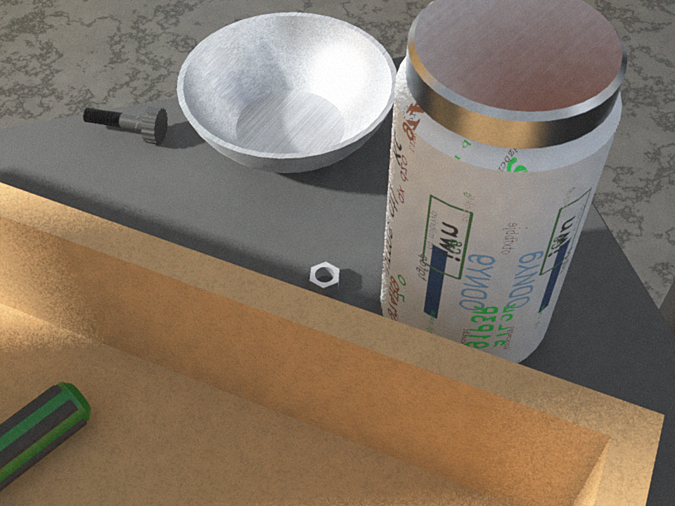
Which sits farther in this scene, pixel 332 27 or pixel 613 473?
pixel 332 27

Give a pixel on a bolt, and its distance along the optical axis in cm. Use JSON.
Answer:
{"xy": [145, 124], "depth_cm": 43.3}

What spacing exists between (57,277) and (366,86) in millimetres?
194

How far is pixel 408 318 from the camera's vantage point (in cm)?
34.3

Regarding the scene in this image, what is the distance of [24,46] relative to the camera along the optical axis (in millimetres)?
1658

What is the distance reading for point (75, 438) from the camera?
1.114 ft

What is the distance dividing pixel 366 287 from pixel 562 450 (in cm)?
13.4

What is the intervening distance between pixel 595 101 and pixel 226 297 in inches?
5.34

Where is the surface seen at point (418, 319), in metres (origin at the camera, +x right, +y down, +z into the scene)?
(0.032, 0.026, 0.338)

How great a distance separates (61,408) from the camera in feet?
1.070

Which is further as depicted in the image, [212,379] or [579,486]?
[212,379]

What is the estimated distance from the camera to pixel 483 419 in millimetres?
285

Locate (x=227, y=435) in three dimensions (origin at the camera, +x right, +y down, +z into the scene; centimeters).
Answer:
(-4.4, 7.3, 34.0)

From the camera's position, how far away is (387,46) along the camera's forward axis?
5.442 feet

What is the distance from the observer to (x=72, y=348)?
0.365m

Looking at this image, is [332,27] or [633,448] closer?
[633,448]

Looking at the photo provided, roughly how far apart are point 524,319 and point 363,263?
9.4cm

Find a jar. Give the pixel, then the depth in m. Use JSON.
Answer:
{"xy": [496, 164], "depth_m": 0.260}

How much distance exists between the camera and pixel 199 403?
349 mm
